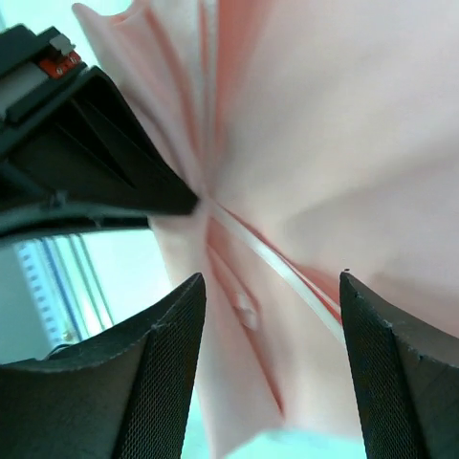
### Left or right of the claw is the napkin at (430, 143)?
right

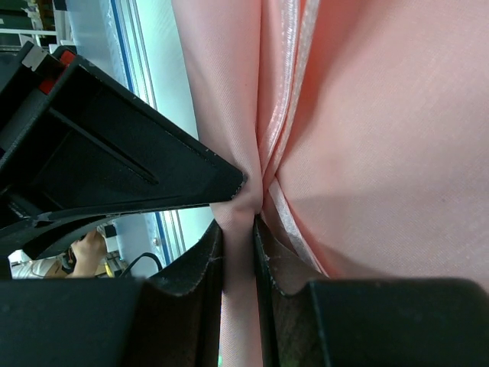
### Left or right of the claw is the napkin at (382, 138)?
right

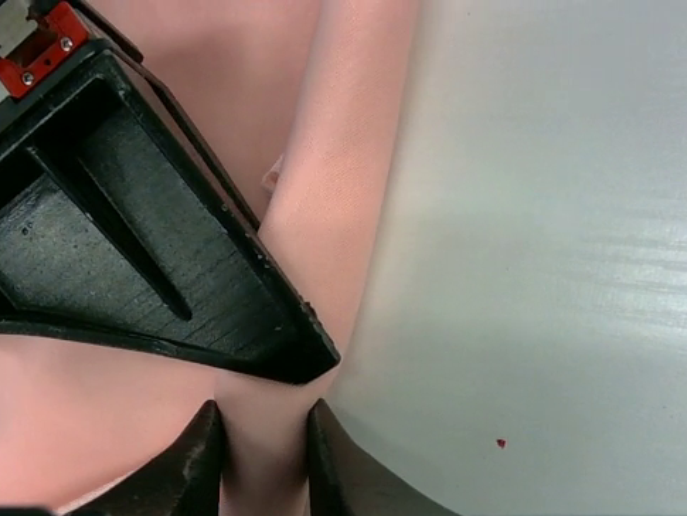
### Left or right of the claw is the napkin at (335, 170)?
right

